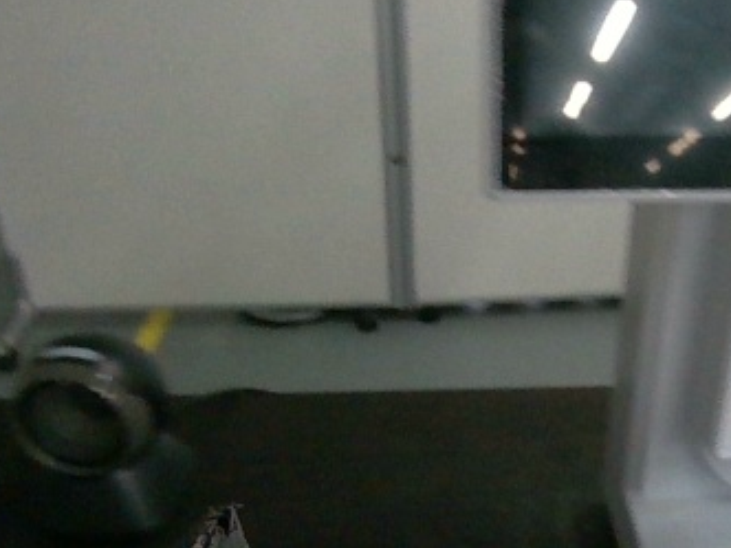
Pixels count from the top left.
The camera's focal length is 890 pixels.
> Tell me the distance from the viewpoint to the surface at (705, 293). In centimetres, please. Answer in a sentence.
Relative to the camera, the surface at (705, 293) sits at a depth of 42.5 cm.
> Tell me the distance from the viewpoint to the surface at (119, 414). In centimetres, please. Answer in a sentence.
Relative to the camera, the surface at (119, 414) sits at a depth of 57.2 cm.
> Tell me the distance from the viewpoint to the surface at (551, 452). In centimetres, please. Answer in a sentence.
Relative to the camera, the surface at (551, 452) sits at a depth of 63.7 cm.
> Tell me the distance from the viewpoint to the surface at (478, 474). In centimetres, please. Answer in a sentence.
Relative to the camera, the surface at (478, 474) sits at a depth of 62.3 cm.
> Tell me the distance from the viewpoint to the surface at (102, 419). In centimetres, please. Answer in a sentence.
Relative to the camera, the surface at (102, 419) sits at a depth of 57.9 cm.
> Tell me the distance from the viewpoint to the surface at (696, 335). In centimetres, please. Answer in a sentence.
Relative to the camera, the surface at (696, 335) sits at a depth of 43.9 cm.
> Depth of the surface at (201, 452) from the viewer (centimetres)? Answer in a sentence.
The distance from the camera to the surface at (201, 452) is 67.2 cm.
